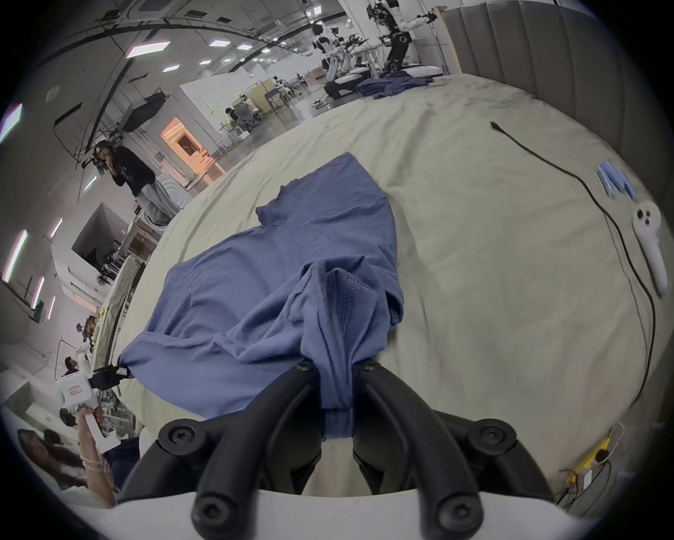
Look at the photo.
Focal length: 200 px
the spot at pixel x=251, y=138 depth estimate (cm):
436
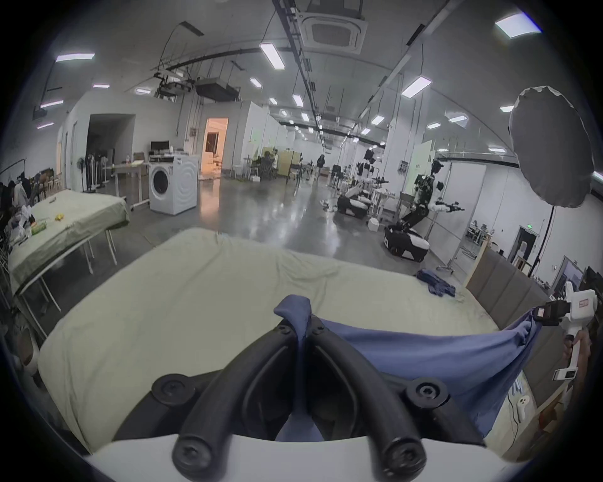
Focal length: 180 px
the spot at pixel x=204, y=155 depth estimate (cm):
594
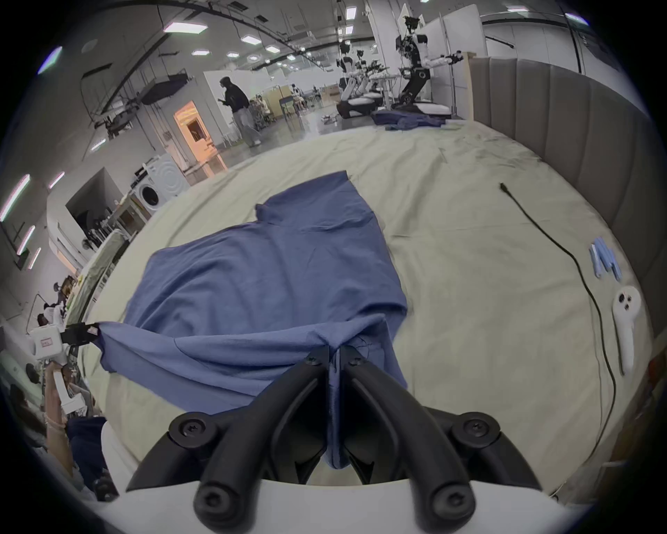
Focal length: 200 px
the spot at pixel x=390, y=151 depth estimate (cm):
47
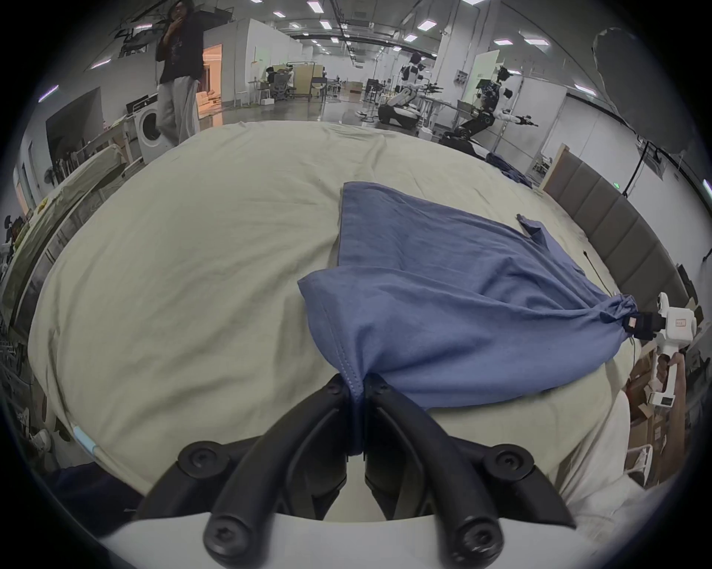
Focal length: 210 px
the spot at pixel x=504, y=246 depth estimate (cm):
30
